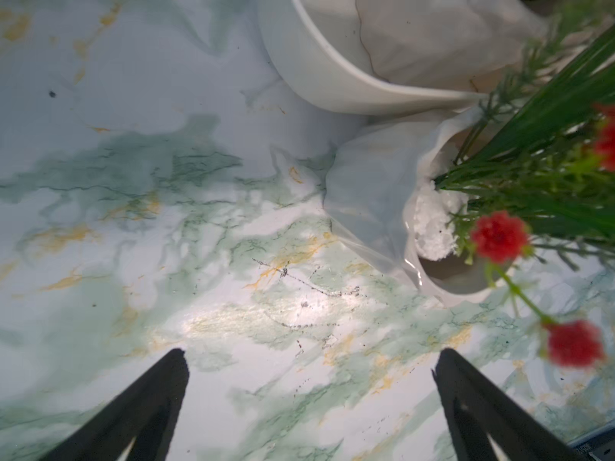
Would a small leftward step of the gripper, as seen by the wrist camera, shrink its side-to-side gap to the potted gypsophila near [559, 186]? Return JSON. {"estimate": "no"}
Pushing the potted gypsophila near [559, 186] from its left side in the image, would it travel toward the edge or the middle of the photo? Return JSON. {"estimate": "the edge"}
